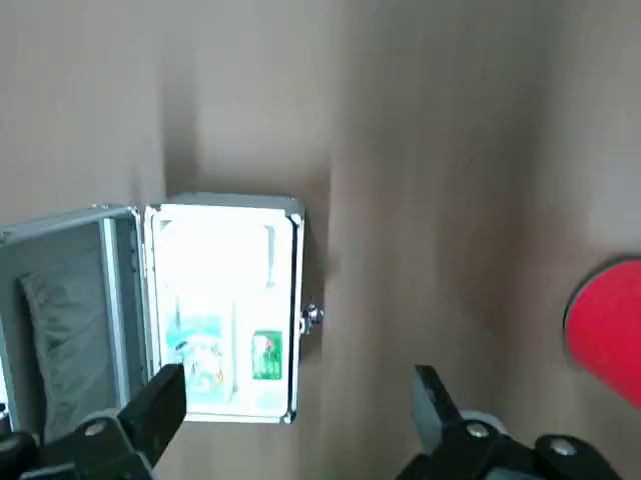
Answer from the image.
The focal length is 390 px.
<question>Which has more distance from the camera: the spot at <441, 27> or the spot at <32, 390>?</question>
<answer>The spot at <441, 27> is the farther one.</answer>
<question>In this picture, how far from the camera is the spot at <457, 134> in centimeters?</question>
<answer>49.8 cm.</answer>
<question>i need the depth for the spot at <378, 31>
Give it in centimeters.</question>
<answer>46.5 cm.</answer>
